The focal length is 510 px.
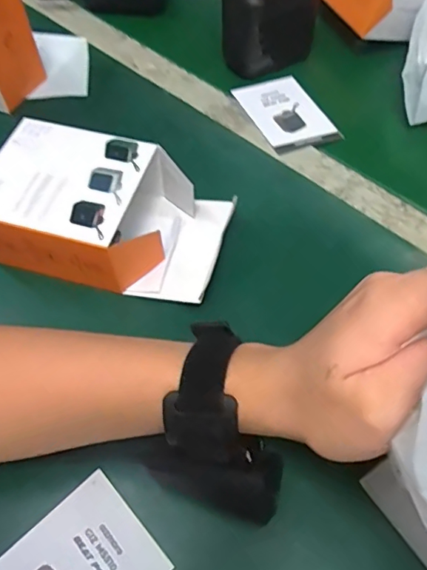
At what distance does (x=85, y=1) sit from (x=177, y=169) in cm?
35.4

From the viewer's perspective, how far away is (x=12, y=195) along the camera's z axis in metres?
0.351

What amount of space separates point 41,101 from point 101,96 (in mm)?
59

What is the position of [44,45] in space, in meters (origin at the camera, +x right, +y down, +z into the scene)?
(-0.182, -0.257, 0.529)

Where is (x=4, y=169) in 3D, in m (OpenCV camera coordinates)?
(-0.151, -0.084, 0.361)

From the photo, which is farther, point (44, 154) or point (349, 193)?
point (349, 193)

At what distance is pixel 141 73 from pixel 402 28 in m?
0.270

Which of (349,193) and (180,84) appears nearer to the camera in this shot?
(349,193)

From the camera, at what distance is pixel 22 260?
1.234 ft

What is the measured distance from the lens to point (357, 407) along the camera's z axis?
200 millimetres

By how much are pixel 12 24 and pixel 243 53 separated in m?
0.218

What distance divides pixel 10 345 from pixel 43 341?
1.7cm

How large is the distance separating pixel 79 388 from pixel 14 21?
35.8cm

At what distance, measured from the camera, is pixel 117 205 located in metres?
0.345

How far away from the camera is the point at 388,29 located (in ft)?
1.647

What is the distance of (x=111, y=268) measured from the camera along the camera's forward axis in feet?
1.149

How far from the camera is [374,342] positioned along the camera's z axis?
0.202m

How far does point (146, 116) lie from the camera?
478 millimetres

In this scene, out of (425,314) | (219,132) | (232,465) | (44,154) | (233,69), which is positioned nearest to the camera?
(425,314)

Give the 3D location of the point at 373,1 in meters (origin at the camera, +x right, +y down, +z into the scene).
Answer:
(0.159, -0.282, 0.492)

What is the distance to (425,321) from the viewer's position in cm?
20.1

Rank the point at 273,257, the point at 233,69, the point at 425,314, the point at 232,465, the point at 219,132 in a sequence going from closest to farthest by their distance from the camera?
the point at 425,314 → the point at 232,465 → the point at 273,257 → the point at 219,132 → the point at 233,69
